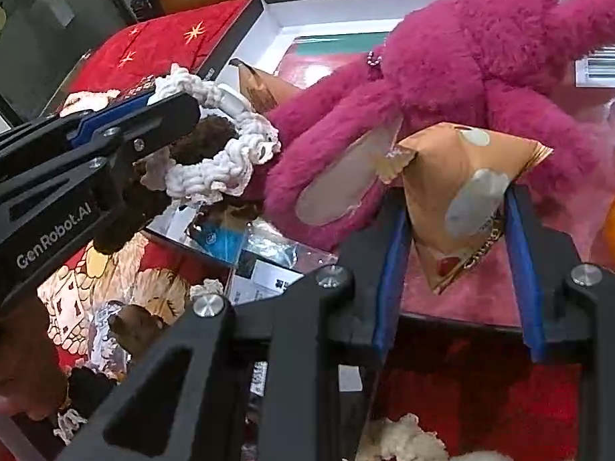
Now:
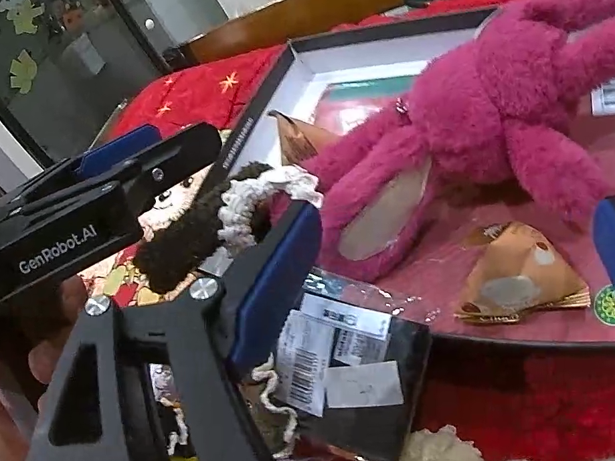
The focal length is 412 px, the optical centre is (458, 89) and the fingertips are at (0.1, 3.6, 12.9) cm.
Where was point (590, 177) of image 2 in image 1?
[579, 148]
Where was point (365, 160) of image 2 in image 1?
[331, 113]
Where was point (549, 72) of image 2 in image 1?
[539, 31]
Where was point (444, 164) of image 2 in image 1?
[417, 123]
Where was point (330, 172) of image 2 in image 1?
[290, 124]
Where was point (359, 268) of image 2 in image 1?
[316, 234]
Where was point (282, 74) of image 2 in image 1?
[248, 25]
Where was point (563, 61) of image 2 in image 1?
[554, 21]
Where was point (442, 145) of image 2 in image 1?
[416, 102]
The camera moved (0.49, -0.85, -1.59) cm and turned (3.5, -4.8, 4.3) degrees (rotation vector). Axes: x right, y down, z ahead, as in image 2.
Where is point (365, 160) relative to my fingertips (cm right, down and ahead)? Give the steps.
Match in image 1: (331, 113)
Lens distortion: small
With the camera's turn undone = (331, 113) rotated by (-3.5, 4.8, -4.3) degrees = (370, 146)
Disparity in y = 146 - 160 = -14 px
Pixels from centre = 146 - 89 = 57 px
Depth = (focal length * move down - pixels from centre * move ahead) / disparity = (412 * (-0.85) - 57 * (-1.59)) / (-14) = (-350.2 - (-90.63)) / (-14) = -259.57 / (-14) = 18.5 cm
Right of the camera = (x - centre x) * depth / focal length = (365 - 458) * 18.5 / 412 = -4.2 cm
Down from the camera = (y - centre y) * depth / focal length = (160 - 89) * 18.5 / 412 = 3.2 cm
Offset = (right, down, depth) - fingertips = (-4.2, 3.2, 18.5) - (0.1, 3.6, 12.9) = (-4.3, -0.4, 5.6) cm
Between the fingers? no
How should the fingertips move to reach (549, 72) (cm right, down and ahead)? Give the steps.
Match in image 1: (539, 31)
Lens distortion: small
With the camera's turn undone = (539, 31) rotated by (-3.5, 4.8, -4.3) degrees = (571, 48)
Disparity in y = 48 - 72 = -24 px
Pixels from centre = 48 - 89 = -41 px
Depth = (focal length * move down - pixels from centre * move ahead) / disparity = (412 * (-0.85) - (-41) * (-1.59)) / (-24) = (-350.2 - 65.19) / (-24) = -415.39 / (-24) = 17.3 cm
Right of the camera = (x - centre x) * depth / focal length = (549 - 458) * 17.3 / 412 = 3.8 cm
Down from the camera = (y - centre y) * depth / focal length = (72 - 89) * 17.3 / 412 = -0.7 cm
Offset = (right, down, depth) - fingertips = (3.8, -0.7, 17.3) - (0.1, 3.6, 12.9) = (3.7, -4.3, 4.4) cm
Between the fingers? no
